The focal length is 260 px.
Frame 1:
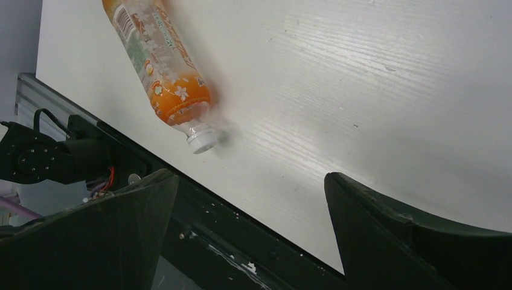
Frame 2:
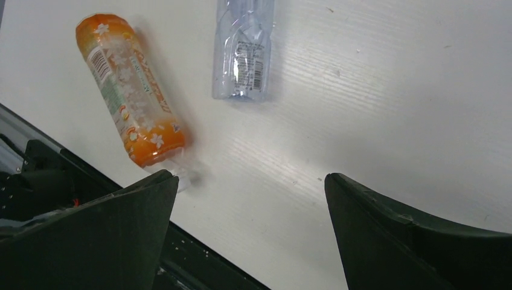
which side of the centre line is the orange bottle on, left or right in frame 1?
left
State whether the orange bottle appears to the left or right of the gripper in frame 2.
left
